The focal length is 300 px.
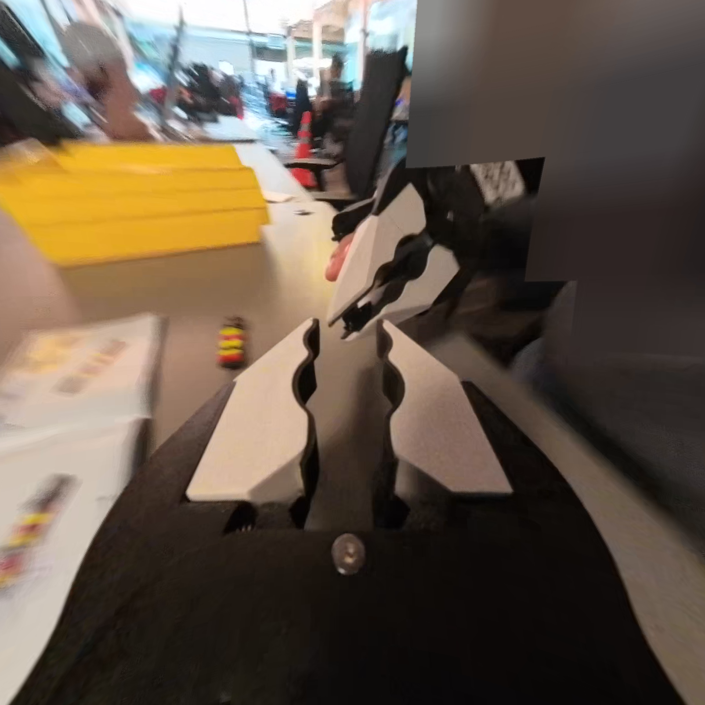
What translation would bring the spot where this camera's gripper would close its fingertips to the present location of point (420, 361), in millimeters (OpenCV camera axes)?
(24, 18, -48)

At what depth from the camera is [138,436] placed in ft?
0.626

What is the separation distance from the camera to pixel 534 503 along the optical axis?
0.203 ft

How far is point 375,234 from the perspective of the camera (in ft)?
0.518

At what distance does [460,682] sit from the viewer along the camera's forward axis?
0.125 ft

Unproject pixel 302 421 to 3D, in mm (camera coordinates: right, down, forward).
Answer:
(-14, 19, 80)

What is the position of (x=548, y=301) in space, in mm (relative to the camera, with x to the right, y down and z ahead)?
(189, -49, 286)

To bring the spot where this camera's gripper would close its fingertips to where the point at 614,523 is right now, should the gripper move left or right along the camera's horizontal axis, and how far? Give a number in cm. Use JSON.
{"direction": "right", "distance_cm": 14.4}

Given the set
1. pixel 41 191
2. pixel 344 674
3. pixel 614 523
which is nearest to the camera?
pixel 344 674

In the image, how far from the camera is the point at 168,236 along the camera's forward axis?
0.405 meters

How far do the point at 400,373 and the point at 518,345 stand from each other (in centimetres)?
36.8

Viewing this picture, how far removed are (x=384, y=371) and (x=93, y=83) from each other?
1988 millimetres

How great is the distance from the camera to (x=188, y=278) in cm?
36.5

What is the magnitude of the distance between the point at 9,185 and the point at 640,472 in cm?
60.6

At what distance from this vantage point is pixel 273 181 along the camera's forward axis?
0.908 meters

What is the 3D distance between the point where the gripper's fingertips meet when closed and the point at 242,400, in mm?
78

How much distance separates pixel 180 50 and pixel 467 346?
44.94 inches

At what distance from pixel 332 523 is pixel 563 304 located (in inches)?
9.74

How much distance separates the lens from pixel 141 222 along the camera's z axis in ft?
1.252

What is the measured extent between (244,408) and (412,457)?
48mm

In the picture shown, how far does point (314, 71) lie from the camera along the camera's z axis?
4595 mm

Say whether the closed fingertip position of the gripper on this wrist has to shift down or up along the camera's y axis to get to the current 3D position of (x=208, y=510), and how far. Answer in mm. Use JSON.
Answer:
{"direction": "down", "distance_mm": 47}

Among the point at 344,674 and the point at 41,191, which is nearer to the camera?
the point at 344,674

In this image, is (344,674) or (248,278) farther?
(248,278)

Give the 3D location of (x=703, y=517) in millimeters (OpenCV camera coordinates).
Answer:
(178, 84, 150)

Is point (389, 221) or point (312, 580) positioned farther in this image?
point (389, 221)

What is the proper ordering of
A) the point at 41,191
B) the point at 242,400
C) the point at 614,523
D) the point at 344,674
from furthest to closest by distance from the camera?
the point at 41,191, the point at 614,523, the point at 242,400, the point at 344,674
